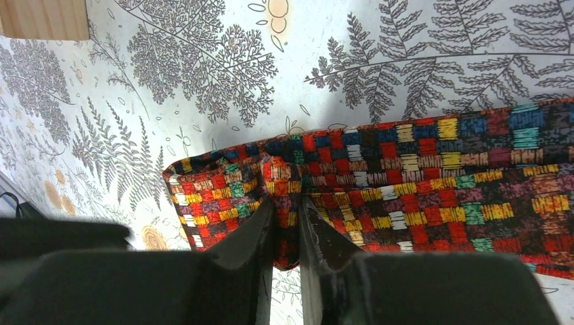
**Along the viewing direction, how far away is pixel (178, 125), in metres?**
0.193m

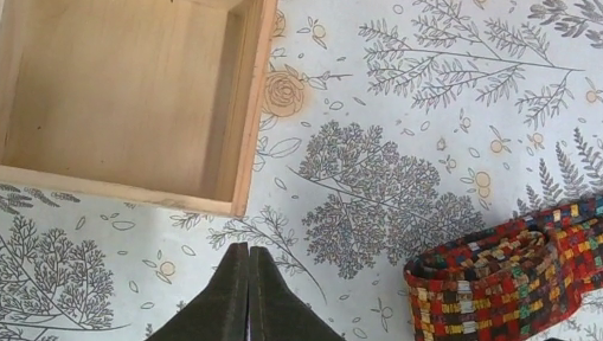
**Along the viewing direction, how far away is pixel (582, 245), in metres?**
0.342m

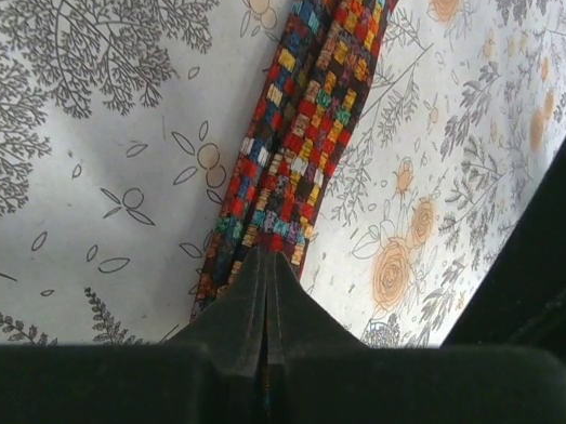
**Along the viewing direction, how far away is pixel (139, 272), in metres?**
0.147m

